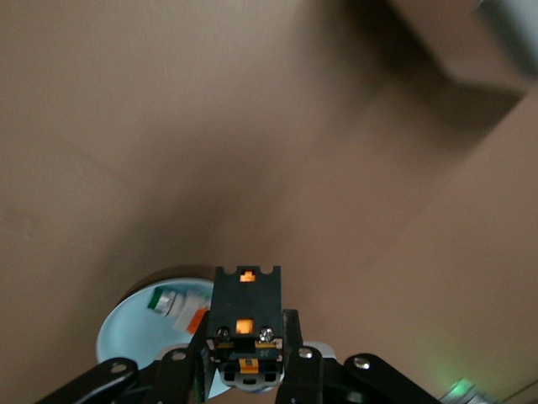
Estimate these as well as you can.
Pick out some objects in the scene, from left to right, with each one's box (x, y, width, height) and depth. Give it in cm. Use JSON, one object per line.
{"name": "light blue plate", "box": [96, 279, 133, 119], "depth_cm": 37.6}
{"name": "small white bottle", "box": [148, 287, 62, 47], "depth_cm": 34.9}

